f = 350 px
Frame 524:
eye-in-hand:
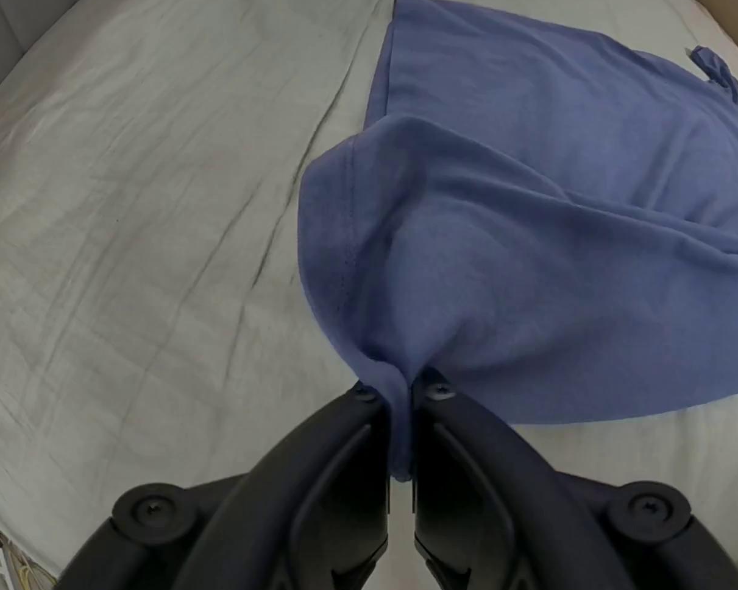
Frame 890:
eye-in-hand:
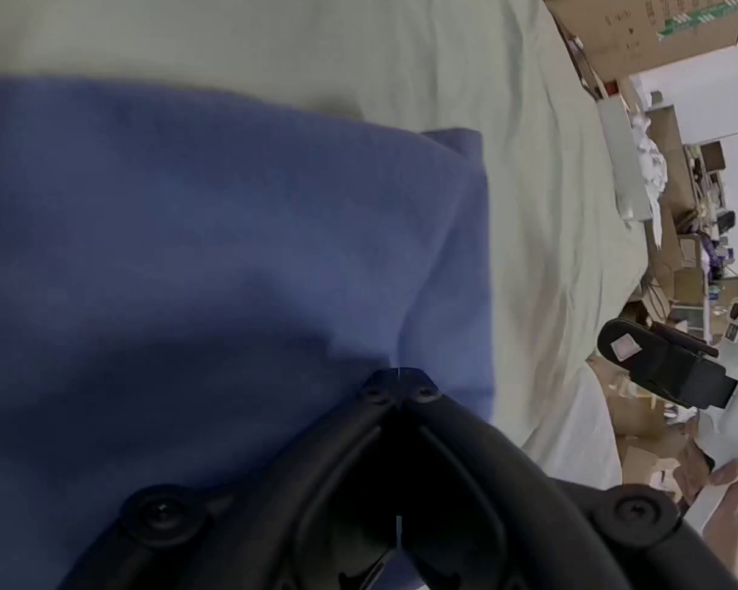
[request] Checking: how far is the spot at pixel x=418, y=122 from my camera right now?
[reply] 16.7 centimeters
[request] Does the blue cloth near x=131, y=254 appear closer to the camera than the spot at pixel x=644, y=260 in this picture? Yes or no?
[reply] yes
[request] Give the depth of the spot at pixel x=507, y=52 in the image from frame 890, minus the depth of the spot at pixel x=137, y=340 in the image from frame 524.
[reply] 9.9 centimeters
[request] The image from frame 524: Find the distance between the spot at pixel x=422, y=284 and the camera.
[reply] 14.2 centimeters
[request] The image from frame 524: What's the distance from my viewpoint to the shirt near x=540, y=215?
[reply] 15.8 centimeters
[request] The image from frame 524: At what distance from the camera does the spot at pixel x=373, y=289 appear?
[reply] 14.5 centimeters
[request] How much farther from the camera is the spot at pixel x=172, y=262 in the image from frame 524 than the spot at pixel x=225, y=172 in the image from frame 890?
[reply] 7.1 centimeters
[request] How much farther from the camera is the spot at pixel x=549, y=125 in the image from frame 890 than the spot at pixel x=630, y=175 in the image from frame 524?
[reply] 12.3 centimeters
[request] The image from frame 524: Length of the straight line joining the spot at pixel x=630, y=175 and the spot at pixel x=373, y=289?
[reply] 19.7 centimeters
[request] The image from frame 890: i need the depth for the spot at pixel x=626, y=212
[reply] 53.3 centimeters
